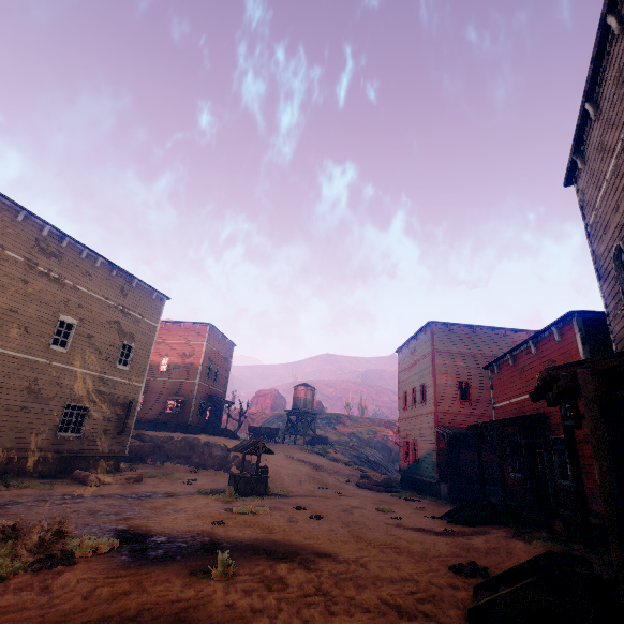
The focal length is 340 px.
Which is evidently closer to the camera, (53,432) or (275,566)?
(275,566)

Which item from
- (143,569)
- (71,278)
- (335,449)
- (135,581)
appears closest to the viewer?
(135,581)

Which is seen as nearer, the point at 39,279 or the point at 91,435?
the point at 39,279

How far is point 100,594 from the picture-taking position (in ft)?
16.6

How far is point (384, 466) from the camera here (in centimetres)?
3878

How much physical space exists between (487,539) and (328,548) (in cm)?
488

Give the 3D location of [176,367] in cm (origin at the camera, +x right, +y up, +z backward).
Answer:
(-1385, -565, -3497)

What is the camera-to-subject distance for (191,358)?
3513 centimetres

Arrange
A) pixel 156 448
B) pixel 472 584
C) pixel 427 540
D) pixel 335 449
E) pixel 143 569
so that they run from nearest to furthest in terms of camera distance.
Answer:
pixel 143 569, pixel 472 584, pixel 427 540, pixel 156 448, pixel 335 449

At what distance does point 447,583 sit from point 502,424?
787 cm

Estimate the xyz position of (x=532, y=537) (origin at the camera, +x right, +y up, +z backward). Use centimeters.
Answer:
(651, -667, -1013)

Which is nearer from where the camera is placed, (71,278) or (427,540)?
(427,540)

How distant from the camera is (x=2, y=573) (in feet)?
17.5

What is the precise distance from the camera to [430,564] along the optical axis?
775cm

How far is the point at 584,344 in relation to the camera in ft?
36.1

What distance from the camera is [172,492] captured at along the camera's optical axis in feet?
48.0

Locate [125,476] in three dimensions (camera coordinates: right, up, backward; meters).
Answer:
(-8.98, -7.95, -16.51)

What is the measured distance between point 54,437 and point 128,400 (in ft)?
14.6

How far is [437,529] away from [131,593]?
32.5 feet

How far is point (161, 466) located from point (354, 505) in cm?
1568

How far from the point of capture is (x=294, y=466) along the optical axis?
2560cm

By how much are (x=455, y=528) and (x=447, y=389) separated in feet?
38.6

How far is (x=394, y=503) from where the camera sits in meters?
16.6
